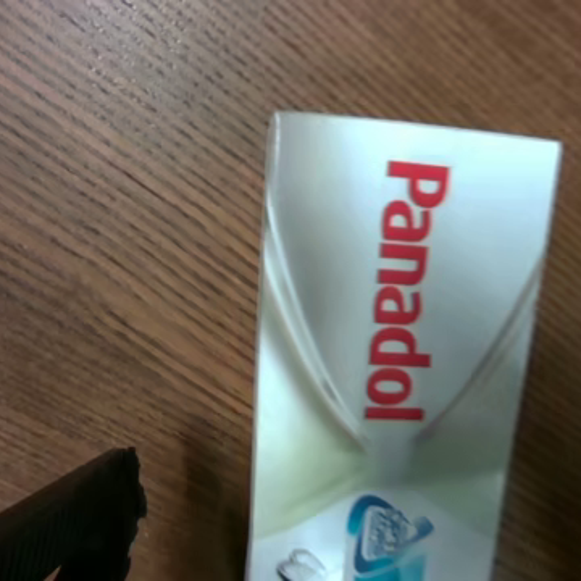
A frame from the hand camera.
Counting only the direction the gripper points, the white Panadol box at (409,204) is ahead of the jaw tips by 0.018 metres.
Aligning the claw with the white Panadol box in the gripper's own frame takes 0.008 metres to the right and 0.046 metres up.
